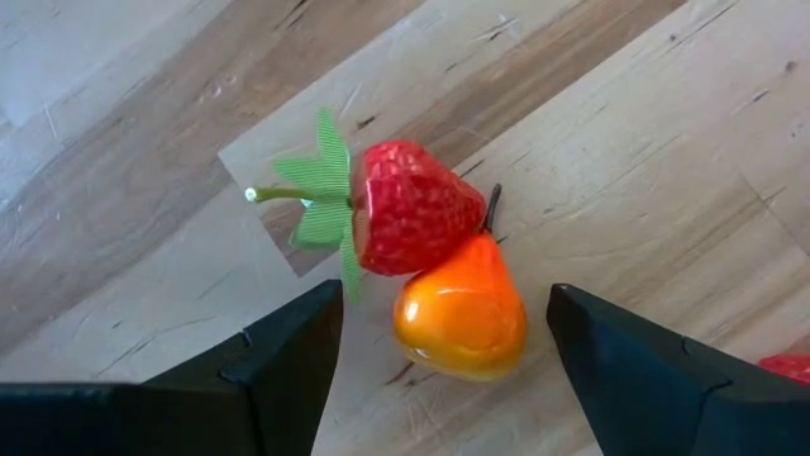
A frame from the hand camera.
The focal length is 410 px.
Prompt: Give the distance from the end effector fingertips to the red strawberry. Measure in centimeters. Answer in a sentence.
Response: The distance separating the red strawberry from the fingertips is 3.4 cm.

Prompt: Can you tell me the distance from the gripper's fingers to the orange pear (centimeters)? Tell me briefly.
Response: Distance from the fingertips to the orange pear: 2.6 cm.

